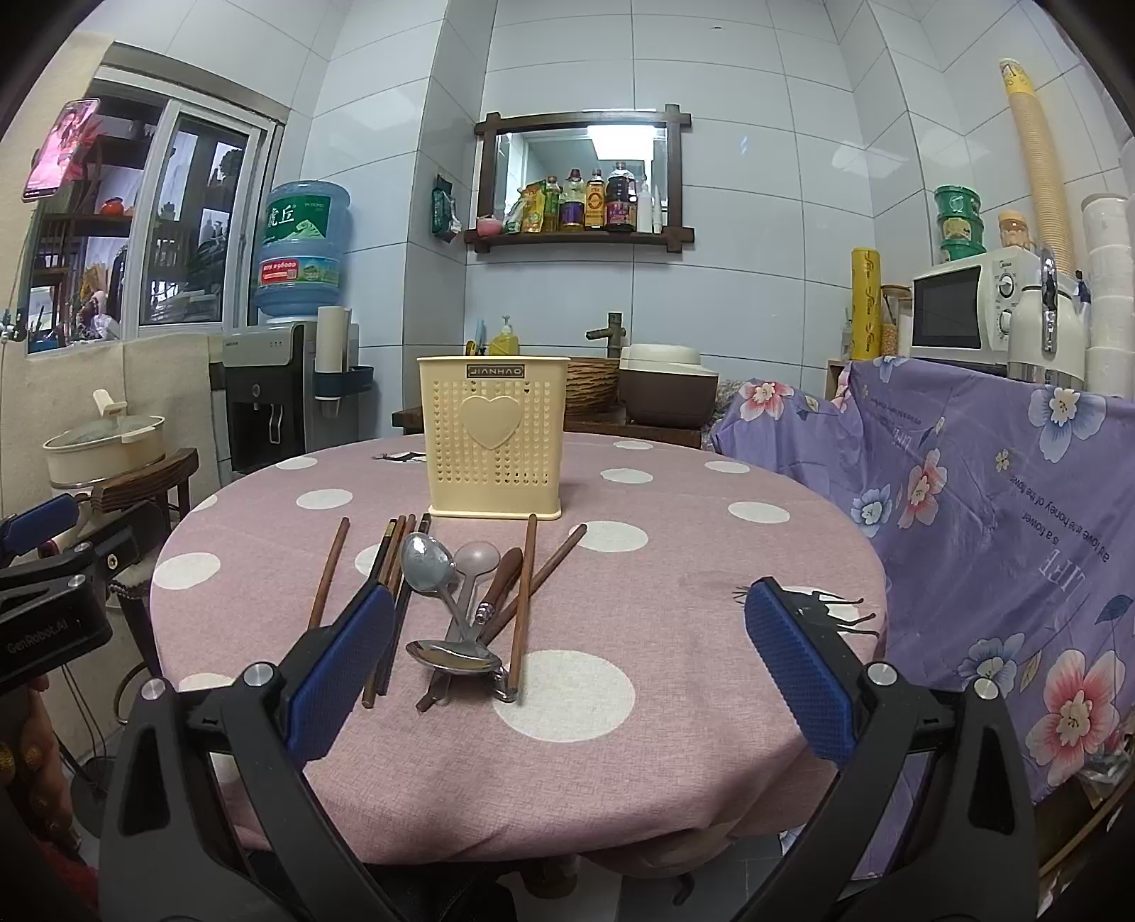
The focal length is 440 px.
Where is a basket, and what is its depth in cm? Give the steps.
Position in the image: (494, 414)
Opposite edges: (424, 436), (561, 437)
Size in pixels = √((561 − 424)² + (437 − 436)²) = 137 px
Real size ≈ 13.0 cm
Depth = focal length × real size ÷ size in pixels = 440 × 13.0 ÷ 137 = 41.8 cm
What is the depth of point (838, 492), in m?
0.850
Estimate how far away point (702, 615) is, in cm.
26.4
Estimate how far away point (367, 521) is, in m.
0.393
